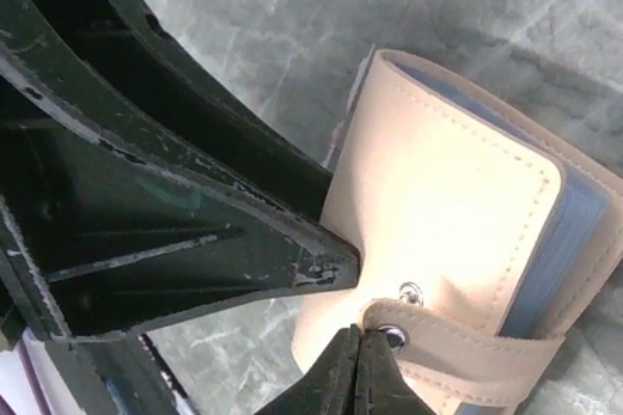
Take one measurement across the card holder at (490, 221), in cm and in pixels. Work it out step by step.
Physical size ≈ 7.6 cm
Edges: (328, 197), (581, 311)
Size in the image = √((581 − 328)² + (311 − 197)²) = 277 px
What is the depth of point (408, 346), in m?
0.150
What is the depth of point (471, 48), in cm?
16.5
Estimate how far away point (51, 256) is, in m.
0.149
